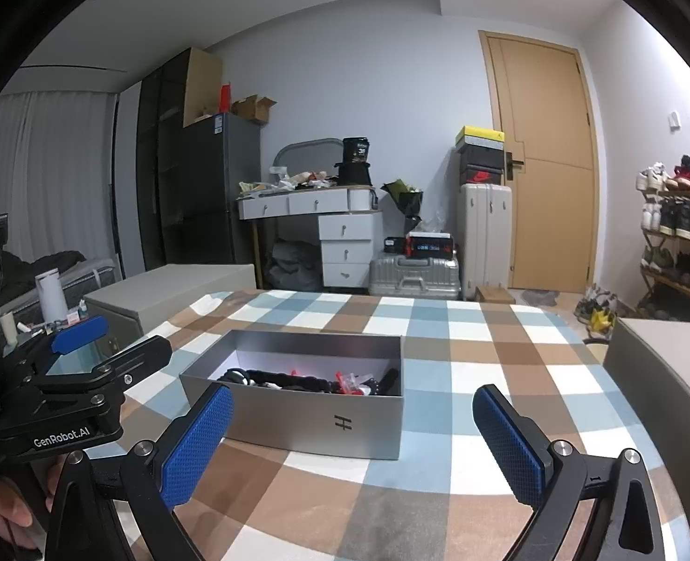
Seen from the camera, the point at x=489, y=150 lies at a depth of 4.7 ft.
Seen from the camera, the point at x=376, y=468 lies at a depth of 0.6 ft.
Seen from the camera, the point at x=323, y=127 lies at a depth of 6.7 ft.
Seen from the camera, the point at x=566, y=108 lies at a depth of 4.7 ft.
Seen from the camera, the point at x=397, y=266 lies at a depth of 4.8 ft.
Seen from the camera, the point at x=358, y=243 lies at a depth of 5.8 ft.
